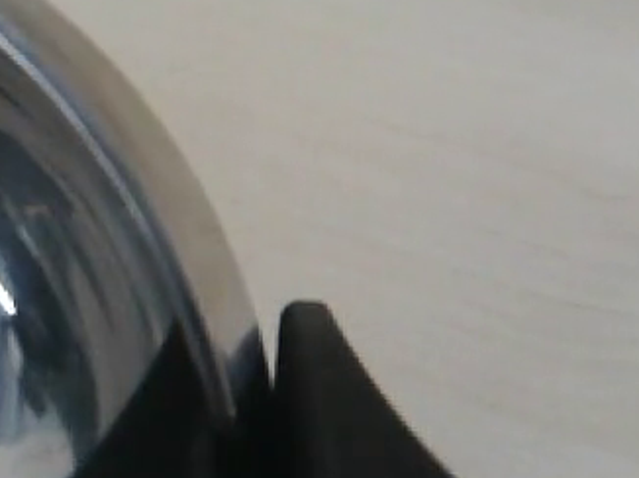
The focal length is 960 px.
The surface at (189, 159) has a depth from the camera of 174 millimeters.
The camera is separated from the surface at (171, 138) by 174 millimeters.
Measured in 3D, the distance from the surface at (326, 169) to the surface at (171, 138) is 29 millimeters.
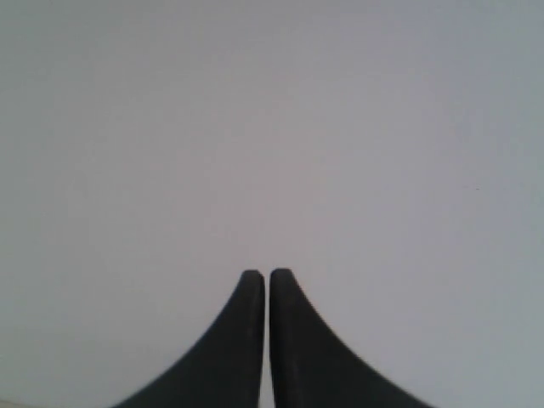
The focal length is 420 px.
The surface at (163, 274) has a depth from the camera of 784 millimeters.
The camera is separated from the surface at (494, 334) by 696 millimeters.
Measured in 3D, the distance from the surface at (494, 334) to the surface at (459, 352) is 63 millimeters.
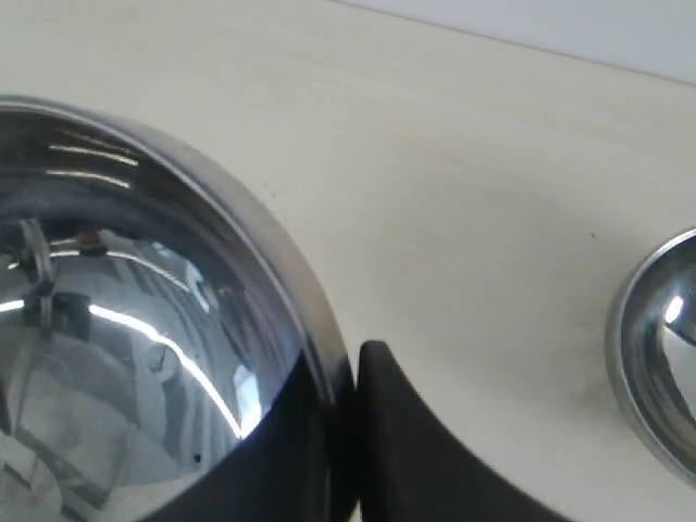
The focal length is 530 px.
The surface at (290, 439) has a depth from the camera of 78 millimeters.
The camera is separated from the surface at (556, 434) by 293 millimeters.
Measured in 3D, the distance from the surface at (98, 188) to the surface at (193, 431) is 69 millimeters.
